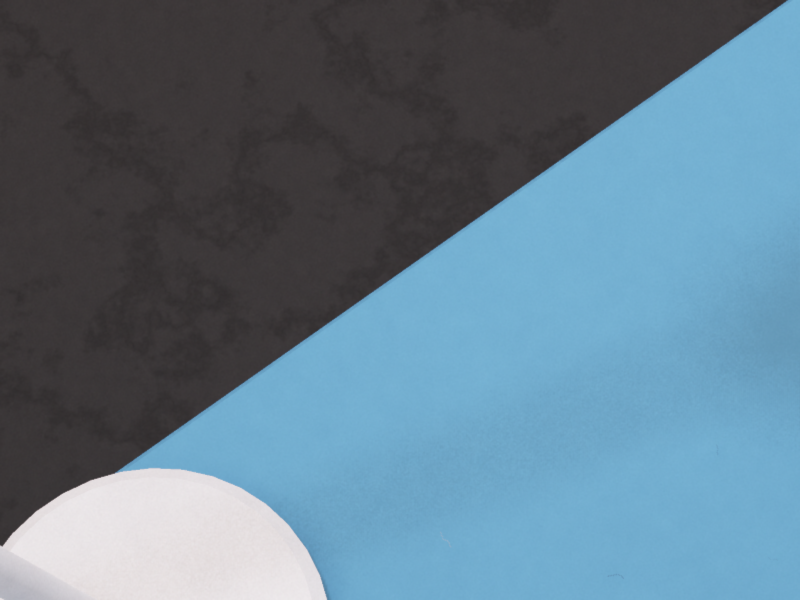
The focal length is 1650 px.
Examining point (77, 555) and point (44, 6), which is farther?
point (44, 6)

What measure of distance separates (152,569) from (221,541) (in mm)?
25

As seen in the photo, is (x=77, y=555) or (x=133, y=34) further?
(x=133, y=34)

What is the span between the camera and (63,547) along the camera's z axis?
56.2cm

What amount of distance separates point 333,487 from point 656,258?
0.497ft

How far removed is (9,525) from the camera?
145.7 centimetres

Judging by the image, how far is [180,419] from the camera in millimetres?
1498

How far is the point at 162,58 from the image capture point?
1.661m

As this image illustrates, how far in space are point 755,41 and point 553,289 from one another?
0.140 m

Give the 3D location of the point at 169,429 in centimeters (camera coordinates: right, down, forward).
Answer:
(-20.9, 11.7, 149.4)

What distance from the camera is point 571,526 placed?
22.94 inches

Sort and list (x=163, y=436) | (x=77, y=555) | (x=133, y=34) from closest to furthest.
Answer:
(x=77, y=555)
(x=163, y=436)
(x=133, y=34)

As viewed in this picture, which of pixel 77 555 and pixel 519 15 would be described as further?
pixel 519 15

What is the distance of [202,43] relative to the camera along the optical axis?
166.8cm

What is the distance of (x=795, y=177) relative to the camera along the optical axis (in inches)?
25.25

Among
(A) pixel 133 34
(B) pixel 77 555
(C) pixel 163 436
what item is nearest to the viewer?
(B) pixel 77 555

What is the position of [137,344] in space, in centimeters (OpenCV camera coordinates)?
(-24.3, 4.1, 152.9)

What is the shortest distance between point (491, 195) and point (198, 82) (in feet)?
1.040

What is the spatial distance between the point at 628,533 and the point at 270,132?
3.581 feet

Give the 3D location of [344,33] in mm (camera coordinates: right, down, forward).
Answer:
(-56, -270, 1673)

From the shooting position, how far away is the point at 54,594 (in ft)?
1.516

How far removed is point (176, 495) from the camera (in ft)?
1.868

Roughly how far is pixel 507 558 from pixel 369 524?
0.164 ft
